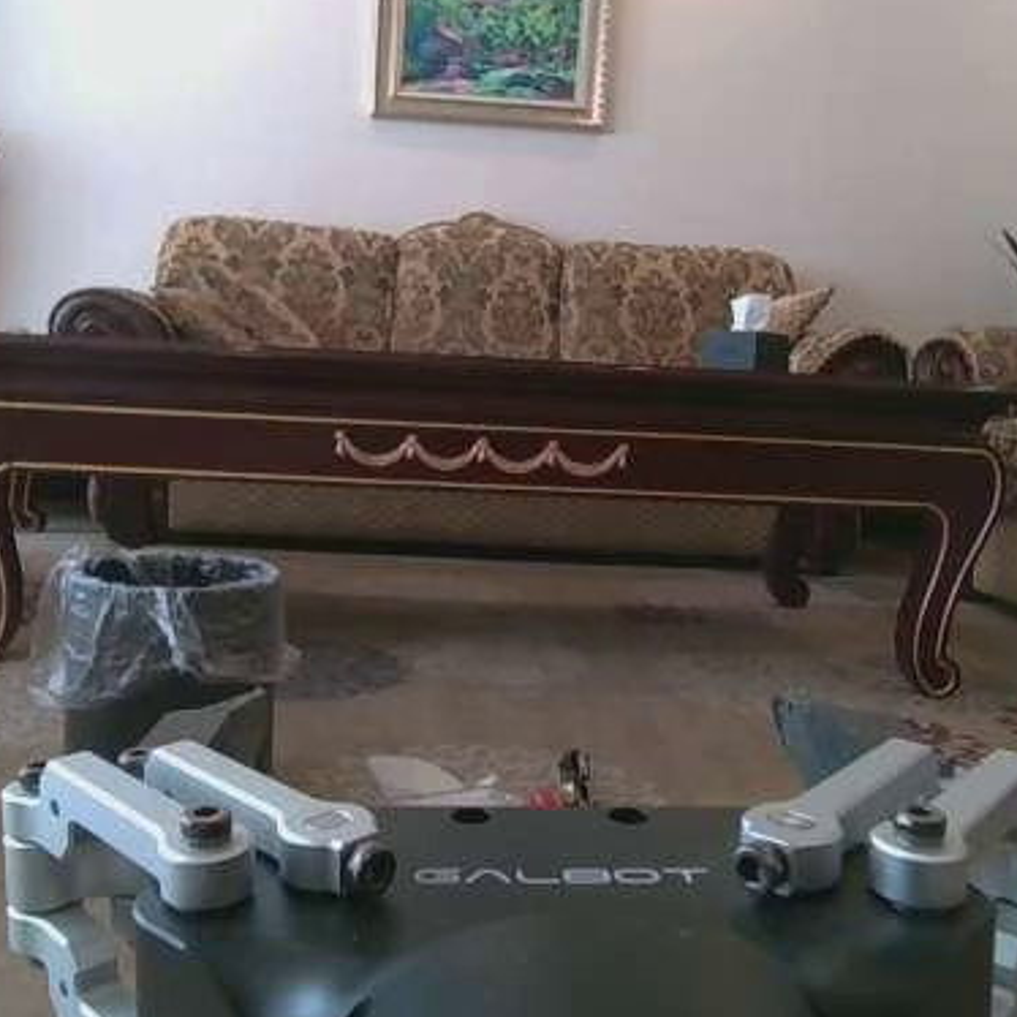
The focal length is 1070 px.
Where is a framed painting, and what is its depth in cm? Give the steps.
Location: (493, 14)
Endpoints: (381, 19), (606, 33)
Apparent span = √((606 − 381)² + (33 − 19)²) = 225 px
Physical span ≈ 76.5 cm
Distance = focal length × physical span ÷ apparent span = 1070 × 76.5 ÷ 225 = 363.8 cm
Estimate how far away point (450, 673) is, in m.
1.73
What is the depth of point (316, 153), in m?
3.62
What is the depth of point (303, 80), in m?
3.60
